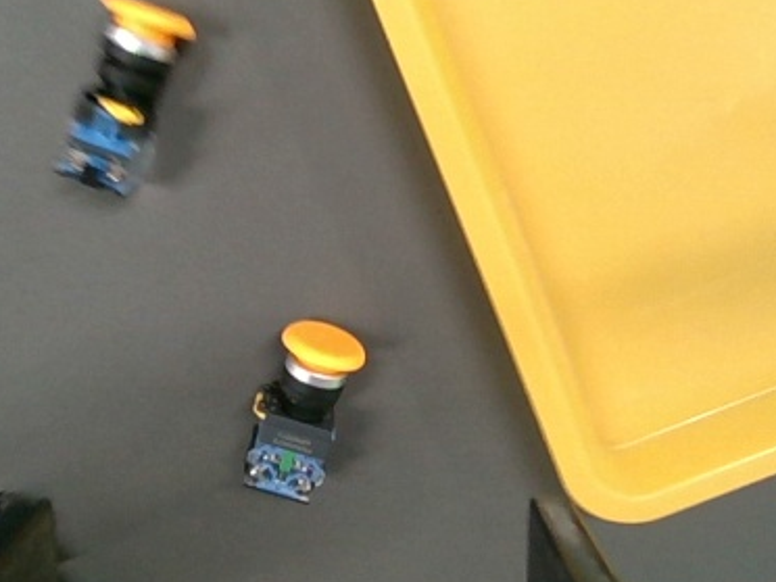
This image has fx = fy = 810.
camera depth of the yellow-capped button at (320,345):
37 centimetres
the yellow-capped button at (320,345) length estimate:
4 centimetres
